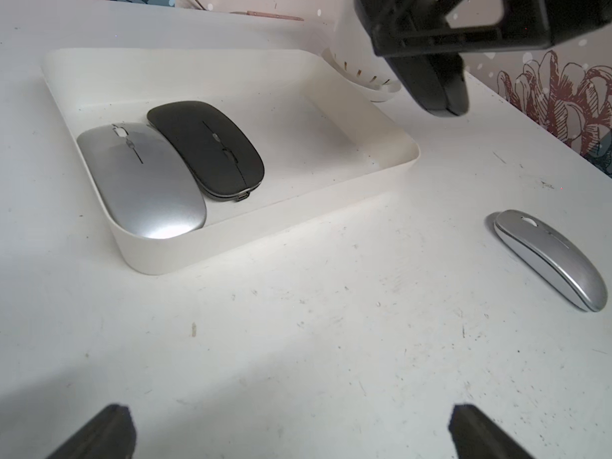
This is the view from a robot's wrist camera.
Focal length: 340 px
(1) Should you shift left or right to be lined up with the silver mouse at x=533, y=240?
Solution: right
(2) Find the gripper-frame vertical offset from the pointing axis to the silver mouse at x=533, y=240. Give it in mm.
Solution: down by 64 mm
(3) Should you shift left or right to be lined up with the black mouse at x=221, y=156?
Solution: left
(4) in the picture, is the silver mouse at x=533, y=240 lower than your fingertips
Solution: no
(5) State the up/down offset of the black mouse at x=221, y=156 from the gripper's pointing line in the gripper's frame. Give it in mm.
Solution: up by 19 mm
